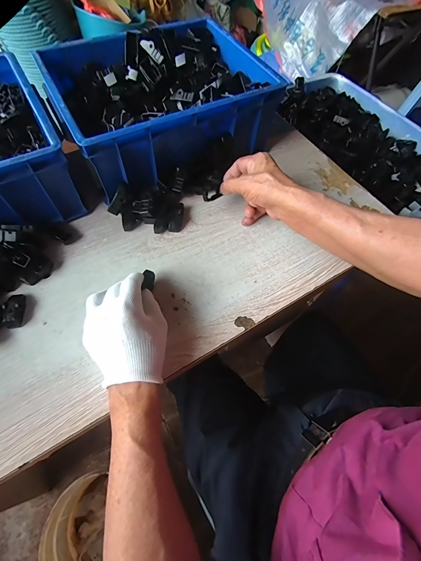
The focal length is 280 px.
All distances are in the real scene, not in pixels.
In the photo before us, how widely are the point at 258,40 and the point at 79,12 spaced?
1038 mm

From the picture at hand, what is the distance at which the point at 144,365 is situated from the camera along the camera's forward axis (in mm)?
300

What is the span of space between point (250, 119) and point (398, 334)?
3.550ft

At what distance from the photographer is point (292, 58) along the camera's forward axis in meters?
1.225

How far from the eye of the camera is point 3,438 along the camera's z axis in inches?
12.00

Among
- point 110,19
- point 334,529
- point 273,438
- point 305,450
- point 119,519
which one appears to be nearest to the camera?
point 334,529

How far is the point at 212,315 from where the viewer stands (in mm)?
387

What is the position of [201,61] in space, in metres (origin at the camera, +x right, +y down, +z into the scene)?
(-0.016, -0.398, 0.500)

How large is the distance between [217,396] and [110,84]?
0.597 m

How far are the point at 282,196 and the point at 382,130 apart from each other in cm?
62.0

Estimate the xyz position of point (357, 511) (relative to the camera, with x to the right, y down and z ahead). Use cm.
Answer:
(12.8, 20.2, 24.1)

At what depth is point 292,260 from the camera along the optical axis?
1.424ft

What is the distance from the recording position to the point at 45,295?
15.22 inches

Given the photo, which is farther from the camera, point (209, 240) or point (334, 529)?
point (209, 240)

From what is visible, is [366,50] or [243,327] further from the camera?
[366,50]

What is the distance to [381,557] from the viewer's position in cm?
19.4

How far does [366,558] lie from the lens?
19.8 cm

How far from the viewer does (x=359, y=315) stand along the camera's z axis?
1172 mm

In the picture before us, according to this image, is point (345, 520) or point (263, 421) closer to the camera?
point (345, 520)

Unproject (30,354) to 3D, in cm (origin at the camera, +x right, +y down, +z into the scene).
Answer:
(-22.9, 9.4, 34.9)

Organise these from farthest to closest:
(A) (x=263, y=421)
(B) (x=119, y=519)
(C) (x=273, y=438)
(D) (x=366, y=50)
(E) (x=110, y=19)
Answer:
1. (D) (x=366, y=50)
2. (E) (x=110, y=19)
3. (A) (x=263, y=421)
4. (C) (x=273, y=438)
5. (B) (x=119, y=519)

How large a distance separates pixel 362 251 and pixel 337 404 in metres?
0.206

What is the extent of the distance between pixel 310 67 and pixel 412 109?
813mm
